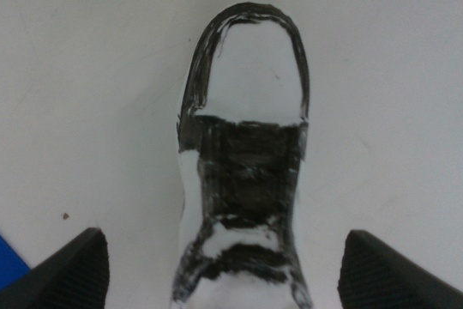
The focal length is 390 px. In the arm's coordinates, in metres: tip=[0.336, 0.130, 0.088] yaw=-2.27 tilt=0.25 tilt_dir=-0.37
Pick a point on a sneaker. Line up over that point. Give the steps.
Sneaker: pixel (242, 172)
Spot straight below the gripper: (226, 236)
Offset right in the image ≈ 0.005 m
Offset up in the image ≈ 0.022 m
Image right, in the arm's axes = (cos(yaw), sin(yaw)) = (cos(-2.27), sin(-2.27)) = (-0.644, -0.765)
Image up, in the arm's axes = (-sin(yaw), cos(yaw)) = (0.765, -0.644)
Move = offset right × image right + offset up × image up = 0.005 × (-0.644, -0.765) + 0.022 × (0.765, -0.644) = (0.014, -0.018) m
Target = tip + move = (0.336, 0.130) + (0.014, -0.018) = (0.350, 0.112) m
Distance to move = √(0.014² + (-0.018)²) = 0.023 m
Already lined up (within 0.02 m)? 0.023 ≥ 0.02, so no
